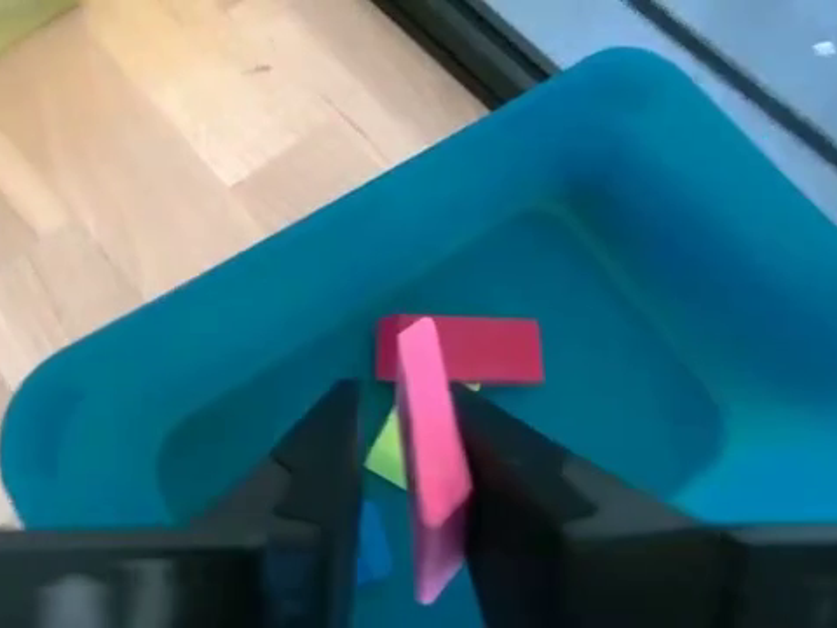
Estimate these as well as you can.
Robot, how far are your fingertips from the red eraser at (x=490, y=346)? approximately 2.6 inches
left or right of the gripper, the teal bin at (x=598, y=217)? right
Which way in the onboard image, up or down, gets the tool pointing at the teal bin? up
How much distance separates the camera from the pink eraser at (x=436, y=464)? approximately 3.3 inches
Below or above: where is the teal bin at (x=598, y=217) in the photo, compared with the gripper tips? above
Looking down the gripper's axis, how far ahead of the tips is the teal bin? approximately 3.8 inches
